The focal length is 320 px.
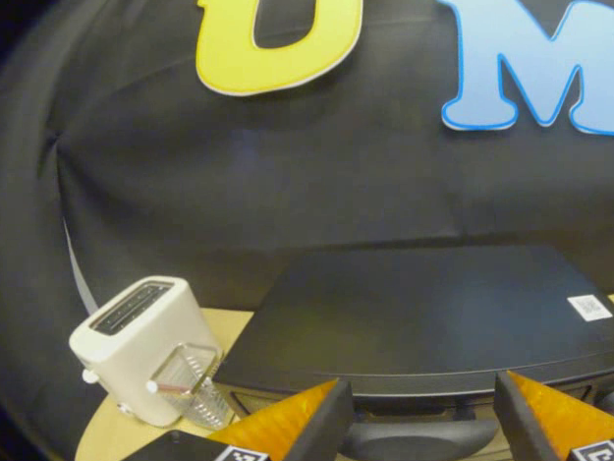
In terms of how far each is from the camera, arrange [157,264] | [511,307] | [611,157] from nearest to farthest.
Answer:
[511,307]
[611,157]
[157,264]

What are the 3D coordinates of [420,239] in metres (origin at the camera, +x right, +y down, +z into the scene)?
(0.182, 0.016, 0.480)

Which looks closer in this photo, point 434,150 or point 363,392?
point 363,392

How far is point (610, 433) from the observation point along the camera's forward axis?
41mm

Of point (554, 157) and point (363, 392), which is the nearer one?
point (363, 392)

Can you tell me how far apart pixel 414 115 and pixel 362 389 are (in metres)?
0.401

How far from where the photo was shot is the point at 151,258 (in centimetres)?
69.8

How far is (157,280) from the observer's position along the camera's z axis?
0.502m

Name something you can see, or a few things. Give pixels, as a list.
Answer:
- toaster (135, 339)

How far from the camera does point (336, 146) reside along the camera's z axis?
0.461m

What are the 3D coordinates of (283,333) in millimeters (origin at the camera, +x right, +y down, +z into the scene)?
(-25, 97, 256)

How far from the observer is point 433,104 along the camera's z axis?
1.289 ft

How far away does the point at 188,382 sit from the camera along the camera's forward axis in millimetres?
404

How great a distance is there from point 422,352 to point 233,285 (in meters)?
0.509

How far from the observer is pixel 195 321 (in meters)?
0.483

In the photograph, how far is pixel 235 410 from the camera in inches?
8.80

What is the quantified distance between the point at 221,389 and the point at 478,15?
1.966 ft

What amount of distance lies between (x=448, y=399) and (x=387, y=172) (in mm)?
374
